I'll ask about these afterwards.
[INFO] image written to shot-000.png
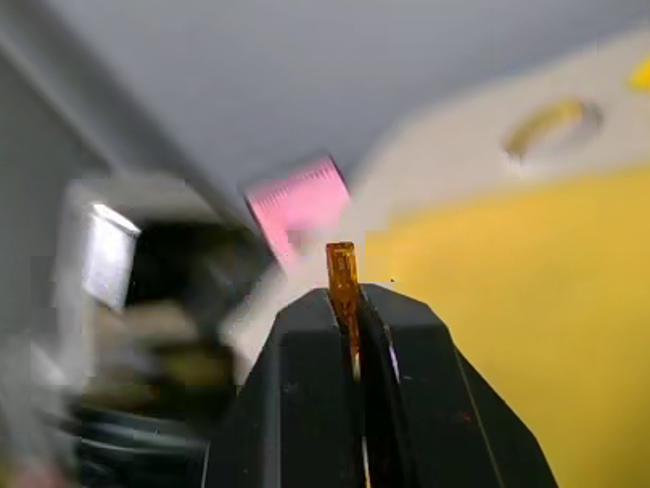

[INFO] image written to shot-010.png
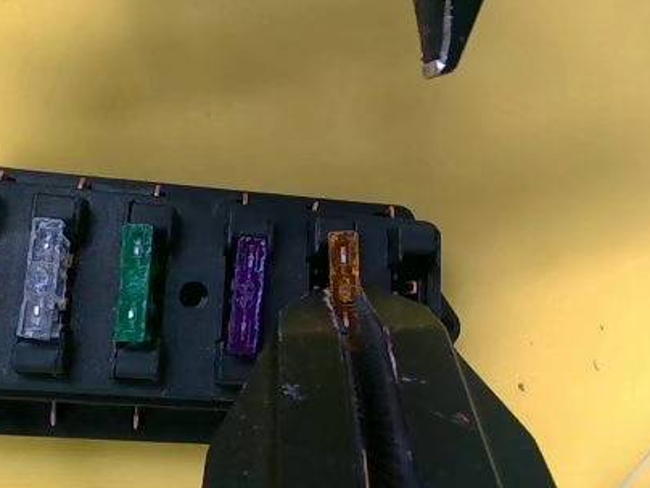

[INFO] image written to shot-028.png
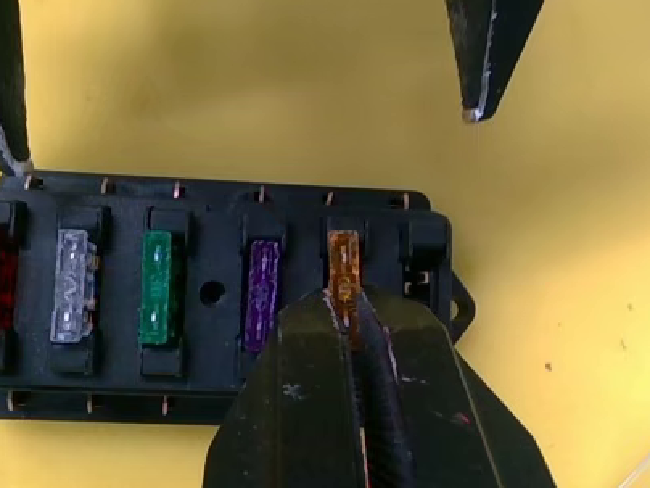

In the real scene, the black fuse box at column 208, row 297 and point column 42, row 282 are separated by 0.031m, point to point.
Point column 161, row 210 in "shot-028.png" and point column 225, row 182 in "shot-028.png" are 0.015m apart.
